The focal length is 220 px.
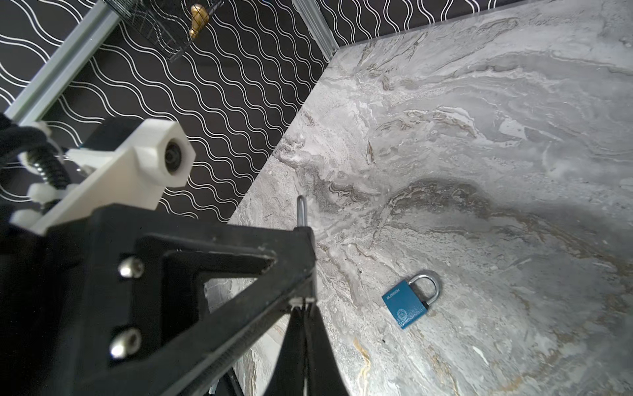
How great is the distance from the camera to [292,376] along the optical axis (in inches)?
2.38

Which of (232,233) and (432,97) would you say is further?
(432,97)

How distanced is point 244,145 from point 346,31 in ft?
1.377

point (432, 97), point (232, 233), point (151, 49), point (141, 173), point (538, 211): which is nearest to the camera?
point (232, 233)

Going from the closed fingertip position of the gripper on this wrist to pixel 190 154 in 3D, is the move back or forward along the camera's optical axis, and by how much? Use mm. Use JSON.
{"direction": "forward", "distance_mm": 56}

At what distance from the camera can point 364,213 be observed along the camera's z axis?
0.348 meters

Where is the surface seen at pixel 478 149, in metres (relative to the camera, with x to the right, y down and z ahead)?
(0.227, -0.053, 0.289)

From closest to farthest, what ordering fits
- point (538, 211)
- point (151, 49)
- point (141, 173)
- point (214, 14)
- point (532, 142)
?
point (141, 173) → point (538, 211) → point (532, 142) → point (151, 49) → point (214, 14)

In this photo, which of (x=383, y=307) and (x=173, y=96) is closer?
(x=383, y=307)

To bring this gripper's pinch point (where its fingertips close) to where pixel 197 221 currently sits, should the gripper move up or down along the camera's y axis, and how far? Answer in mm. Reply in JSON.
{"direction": "up", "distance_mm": 40}

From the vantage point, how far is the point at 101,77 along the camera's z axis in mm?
410

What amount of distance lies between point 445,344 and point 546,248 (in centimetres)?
13.0

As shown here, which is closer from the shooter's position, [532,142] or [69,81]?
[532,142]

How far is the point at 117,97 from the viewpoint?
1.417 ft

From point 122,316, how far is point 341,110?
503 millimetres

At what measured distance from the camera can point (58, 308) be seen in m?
0.065

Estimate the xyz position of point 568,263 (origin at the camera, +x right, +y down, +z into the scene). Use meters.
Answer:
(0.237, 0.060, 0.199)

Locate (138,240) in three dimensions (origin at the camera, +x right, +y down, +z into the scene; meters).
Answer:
(-0.059, 0.016, 0.077)

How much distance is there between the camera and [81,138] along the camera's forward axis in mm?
415

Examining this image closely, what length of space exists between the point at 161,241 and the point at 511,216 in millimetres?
317

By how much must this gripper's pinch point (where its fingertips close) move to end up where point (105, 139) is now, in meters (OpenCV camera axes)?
(-0.111, -0.078, 0.029)

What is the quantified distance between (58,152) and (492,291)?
1.172ft

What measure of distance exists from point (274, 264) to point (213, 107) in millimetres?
554

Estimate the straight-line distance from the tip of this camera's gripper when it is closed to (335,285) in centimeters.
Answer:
24.4

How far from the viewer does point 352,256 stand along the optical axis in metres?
0.326

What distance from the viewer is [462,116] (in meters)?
0.323

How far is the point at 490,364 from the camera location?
20.0cm
